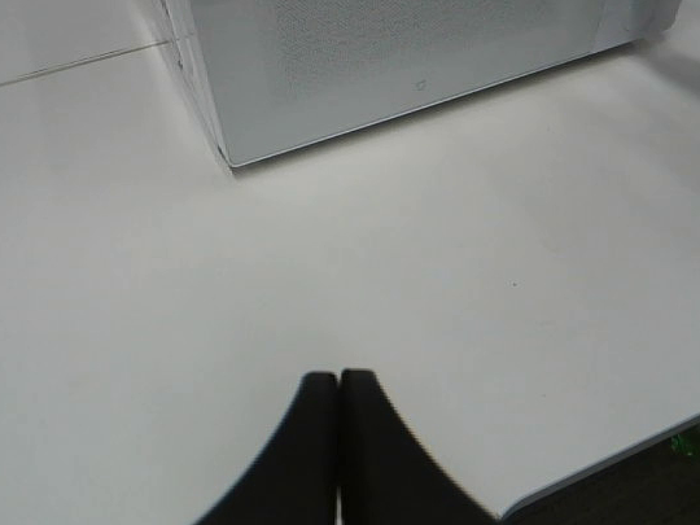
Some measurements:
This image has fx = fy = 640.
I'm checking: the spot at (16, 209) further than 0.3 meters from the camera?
Yes.
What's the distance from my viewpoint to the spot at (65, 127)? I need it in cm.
58.5 centimeters.
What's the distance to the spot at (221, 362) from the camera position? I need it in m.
0.416 meters.
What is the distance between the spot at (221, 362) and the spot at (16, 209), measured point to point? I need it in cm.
24.0 centimeters.
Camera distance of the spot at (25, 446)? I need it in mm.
386 millimeters.
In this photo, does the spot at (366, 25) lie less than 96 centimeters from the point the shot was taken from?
Yes.
